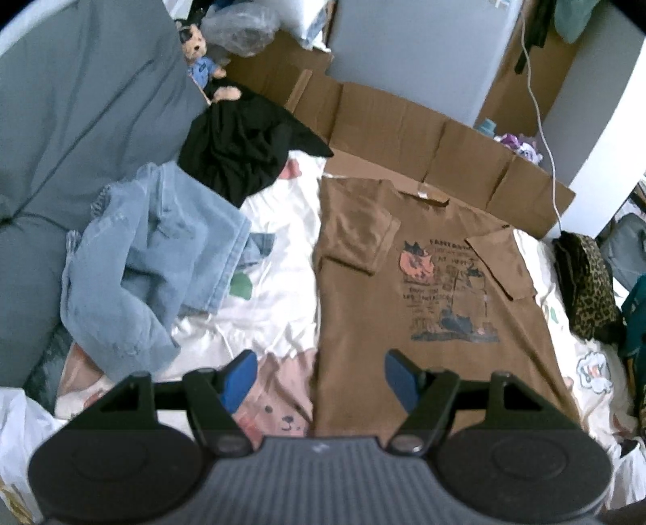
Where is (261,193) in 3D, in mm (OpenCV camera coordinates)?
(-116, -177, 555)

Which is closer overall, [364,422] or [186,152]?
[364,422]

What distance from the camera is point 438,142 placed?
2.312ft

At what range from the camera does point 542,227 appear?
73.5 cm

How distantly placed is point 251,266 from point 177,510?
452 mm

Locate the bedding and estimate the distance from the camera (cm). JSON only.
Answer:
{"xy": [279, 408], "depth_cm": 35.1}

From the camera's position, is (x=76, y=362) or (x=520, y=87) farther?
(x=520, y=87)

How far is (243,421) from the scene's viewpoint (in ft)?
1.083

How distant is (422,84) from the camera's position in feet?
2.079

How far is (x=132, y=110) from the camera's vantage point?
0.361m

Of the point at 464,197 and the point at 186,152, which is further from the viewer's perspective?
the point at 464,197

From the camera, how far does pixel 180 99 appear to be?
1.486 ft

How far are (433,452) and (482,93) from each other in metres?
0.879

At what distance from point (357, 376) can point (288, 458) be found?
35.9 centimetres

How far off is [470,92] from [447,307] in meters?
0.591

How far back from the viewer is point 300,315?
43.9 cm

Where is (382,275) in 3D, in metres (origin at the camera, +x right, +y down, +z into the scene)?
(0.110, -0.016, 0.529)

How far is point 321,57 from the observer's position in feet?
2.007
